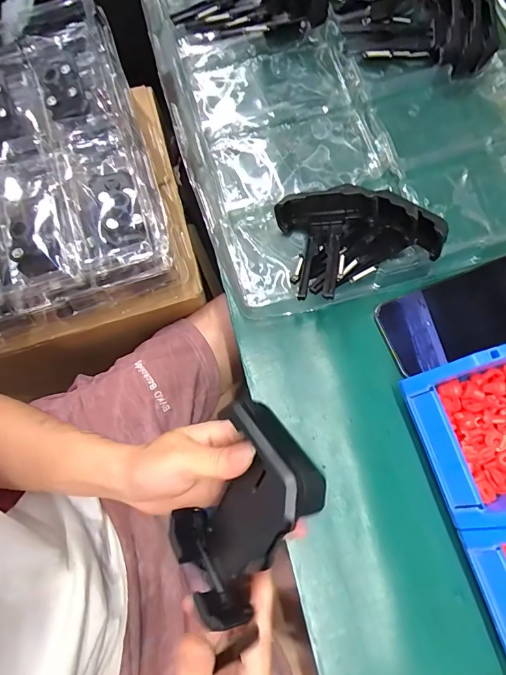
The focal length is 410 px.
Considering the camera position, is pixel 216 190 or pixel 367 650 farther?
pixel 216 190

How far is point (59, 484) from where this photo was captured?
350 millimetres

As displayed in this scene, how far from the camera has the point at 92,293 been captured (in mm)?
528

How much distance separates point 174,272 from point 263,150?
0.643 feet

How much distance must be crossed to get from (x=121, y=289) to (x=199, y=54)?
29.1cm

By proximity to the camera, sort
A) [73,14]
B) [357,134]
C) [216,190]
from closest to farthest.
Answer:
[216,190], [357,134], [73,14]

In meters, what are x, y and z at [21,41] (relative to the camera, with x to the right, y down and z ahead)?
(-0.317, -0.405, 0.559)

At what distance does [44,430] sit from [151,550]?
260 millimetres

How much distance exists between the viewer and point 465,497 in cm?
31.5

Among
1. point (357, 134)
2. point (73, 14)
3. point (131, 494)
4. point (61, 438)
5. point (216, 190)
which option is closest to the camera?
point (131, 494)

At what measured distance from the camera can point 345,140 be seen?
448mm

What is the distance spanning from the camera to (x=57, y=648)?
1.209 feet

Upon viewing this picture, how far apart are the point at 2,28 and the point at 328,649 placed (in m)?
0.804

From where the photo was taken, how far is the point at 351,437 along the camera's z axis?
366 millimetres

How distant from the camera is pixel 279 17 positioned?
0.457 metres

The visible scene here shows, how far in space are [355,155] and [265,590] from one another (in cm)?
41.6

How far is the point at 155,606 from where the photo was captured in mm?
495

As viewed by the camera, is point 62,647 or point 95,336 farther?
point 95,336

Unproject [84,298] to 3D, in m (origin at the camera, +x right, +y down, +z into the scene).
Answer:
(-0.219, -0.050, 0.531)

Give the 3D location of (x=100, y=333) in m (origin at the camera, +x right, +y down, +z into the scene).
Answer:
(-0.222, -0.006, 0.596)

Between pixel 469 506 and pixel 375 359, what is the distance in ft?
0.465

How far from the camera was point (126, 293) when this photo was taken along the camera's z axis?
55.3cm

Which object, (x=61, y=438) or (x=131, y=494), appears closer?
(x=131, y=494)
